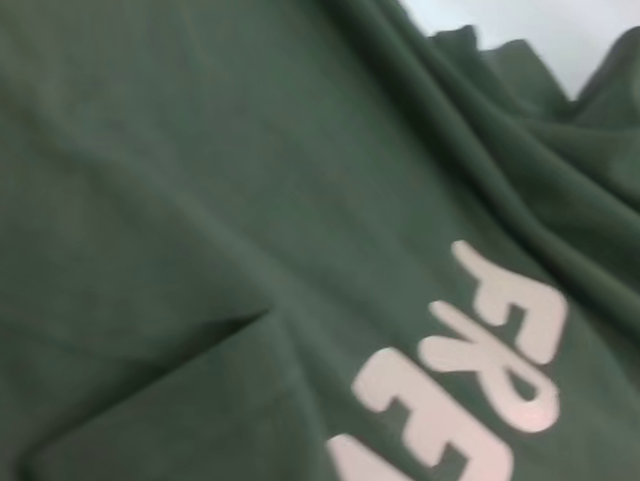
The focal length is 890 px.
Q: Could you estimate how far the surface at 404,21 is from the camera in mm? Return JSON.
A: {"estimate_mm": 369}
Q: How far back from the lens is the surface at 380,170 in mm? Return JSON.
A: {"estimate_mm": 334}
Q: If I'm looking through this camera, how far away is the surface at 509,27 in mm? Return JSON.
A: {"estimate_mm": 479}
